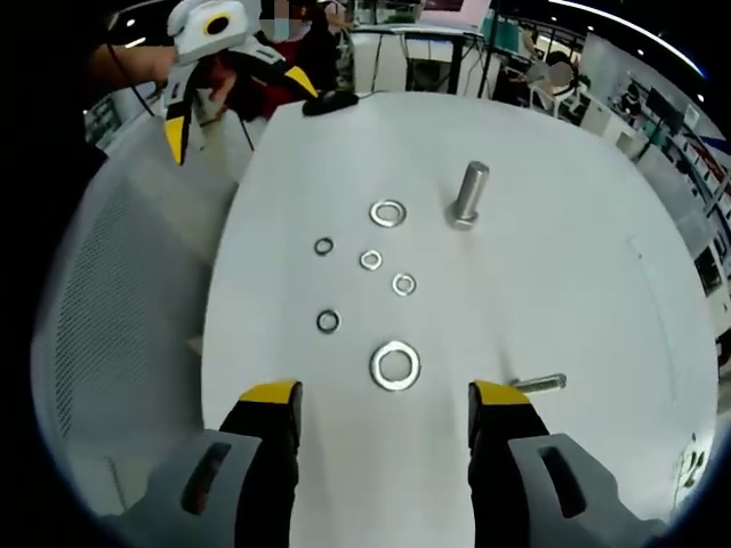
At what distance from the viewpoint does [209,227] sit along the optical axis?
224 mm

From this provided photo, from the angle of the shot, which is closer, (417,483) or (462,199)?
(417,483)

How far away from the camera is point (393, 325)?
173 millimetres

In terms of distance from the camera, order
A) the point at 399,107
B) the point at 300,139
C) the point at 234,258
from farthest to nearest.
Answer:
the point at 399,107 > the point at 300,139 > the point at 234,258

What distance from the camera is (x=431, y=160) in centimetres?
27.2

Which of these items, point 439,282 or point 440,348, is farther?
point 439,282

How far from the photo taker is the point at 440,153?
28.1 centimetres

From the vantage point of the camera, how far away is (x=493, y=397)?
82mm

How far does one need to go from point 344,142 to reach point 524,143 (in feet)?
1.02

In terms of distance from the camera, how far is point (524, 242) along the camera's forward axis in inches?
8.24

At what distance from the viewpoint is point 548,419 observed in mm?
129

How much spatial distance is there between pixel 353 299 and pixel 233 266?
0.395 ft

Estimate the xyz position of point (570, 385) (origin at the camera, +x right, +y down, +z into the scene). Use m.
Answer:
(0.166, 0.089, 0.140)

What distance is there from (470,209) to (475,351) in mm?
120

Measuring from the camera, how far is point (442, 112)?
0.35 metres

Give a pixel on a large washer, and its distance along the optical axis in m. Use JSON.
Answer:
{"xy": [396, 365], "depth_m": 0.159}

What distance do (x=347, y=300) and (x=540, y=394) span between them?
172 millimetres

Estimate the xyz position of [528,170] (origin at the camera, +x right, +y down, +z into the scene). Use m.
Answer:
(0.223, -0.158, 0.273)
